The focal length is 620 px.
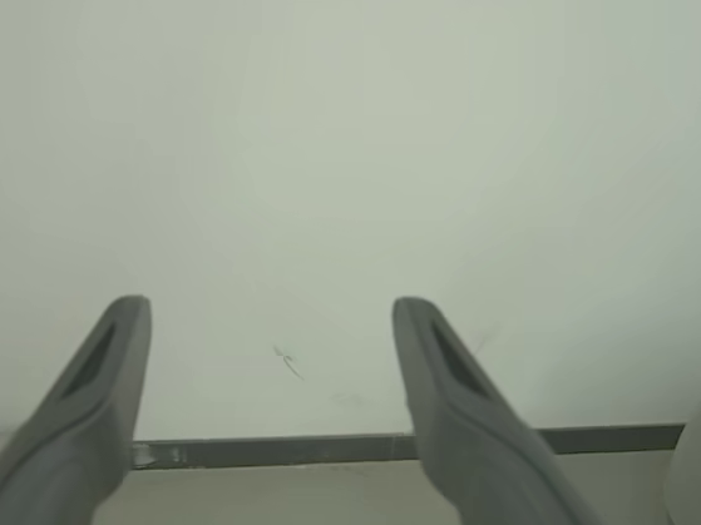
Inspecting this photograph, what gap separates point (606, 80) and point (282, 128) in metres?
0.382

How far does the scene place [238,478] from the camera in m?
0.880

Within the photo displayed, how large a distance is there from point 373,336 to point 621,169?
0.376 metres

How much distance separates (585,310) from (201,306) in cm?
51.6

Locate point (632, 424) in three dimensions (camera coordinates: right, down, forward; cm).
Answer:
(41.8, 24.0, 98.1)

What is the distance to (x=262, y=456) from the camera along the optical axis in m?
0.903

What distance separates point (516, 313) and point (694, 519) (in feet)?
0.980

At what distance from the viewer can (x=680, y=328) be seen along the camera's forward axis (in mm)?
916

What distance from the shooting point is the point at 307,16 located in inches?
26.30

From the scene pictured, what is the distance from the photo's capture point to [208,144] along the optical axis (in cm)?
71.1

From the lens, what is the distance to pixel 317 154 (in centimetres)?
73.5

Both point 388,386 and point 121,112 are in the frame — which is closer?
point 121,112

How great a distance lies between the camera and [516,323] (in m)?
0.874

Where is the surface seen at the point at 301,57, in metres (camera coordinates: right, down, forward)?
(-0.054, -0.231, 0.685)

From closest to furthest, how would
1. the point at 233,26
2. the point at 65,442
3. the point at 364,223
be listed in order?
the point at 65,442
the point at 233,26
the point at 364,223

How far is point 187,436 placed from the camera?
88.1 cm

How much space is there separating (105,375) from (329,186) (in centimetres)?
67.6

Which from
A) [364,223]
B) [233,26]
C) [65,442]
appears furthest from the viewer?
[364,223]

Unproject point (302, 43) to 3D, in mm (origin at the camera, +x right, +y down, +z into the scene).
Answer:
(-52, -245, 679)

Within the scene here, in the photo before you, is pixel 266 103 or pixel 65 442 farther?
pixel 266 103

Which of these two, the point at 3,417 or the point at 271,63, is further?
the point at 3,417

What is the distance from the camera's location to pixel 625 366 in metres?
0.933

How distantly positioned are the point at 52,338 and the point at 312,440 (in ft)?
1.279
